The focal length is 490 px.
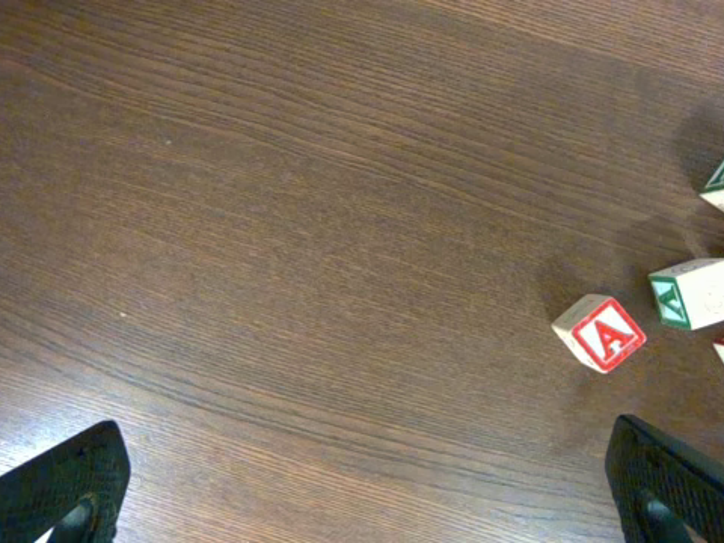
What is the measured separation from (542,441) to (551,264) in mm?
104

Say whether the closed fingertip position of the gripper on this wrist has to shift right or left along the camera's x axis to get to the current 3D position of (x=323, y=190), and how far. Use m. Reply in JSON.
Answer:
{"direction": "left", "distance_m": 0.023}

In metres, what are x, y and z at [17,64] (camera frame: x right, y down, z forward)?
(-0.212, -0.127, 0.302)

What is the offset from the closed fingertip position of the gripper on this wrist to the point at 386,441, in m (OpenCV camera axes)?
(0.014, 0.067, 0.195)

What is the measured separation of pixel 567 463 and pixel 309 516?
0.513ft

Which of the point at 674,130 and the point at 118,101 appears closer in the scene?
the point at 674,130

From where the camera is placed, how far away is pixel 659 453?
7.9 centimetres

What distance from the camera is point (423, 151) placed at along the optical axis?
287 mm

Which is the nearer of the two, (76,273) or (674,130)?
(674,130)

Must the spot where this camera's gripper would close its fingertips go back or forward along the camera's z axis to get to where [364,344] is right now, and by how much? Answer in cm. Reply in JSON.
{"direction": "forward", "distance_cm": 19.5}

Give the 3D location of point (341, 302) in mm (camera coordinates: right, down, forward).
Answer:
(-12, 18, 291)

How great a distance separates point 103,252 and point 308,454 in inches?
6.87

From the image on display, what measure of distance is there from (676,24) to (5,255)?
42.4 cm

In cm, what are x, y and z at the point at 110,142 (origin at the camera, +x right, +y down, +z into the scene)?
(-15.2, -7.8, 29.9)

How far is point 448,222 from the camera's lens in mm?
286

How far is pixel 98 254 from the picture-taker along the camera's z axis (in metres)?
0.300

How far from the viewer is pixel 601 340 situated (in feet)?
0.827

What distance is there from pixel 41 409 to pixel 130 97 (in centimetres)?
19.9

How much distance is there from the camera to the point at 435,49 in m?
0.286

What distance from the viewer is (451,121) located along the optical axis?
0.286 meters

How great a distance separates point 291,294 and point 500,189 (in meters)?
0.137

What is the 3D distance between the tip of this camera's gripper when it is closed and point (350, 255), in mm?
200

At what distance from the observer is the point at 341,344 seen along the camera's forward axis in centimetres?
29.1

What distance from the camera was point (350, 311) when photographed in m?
0.290
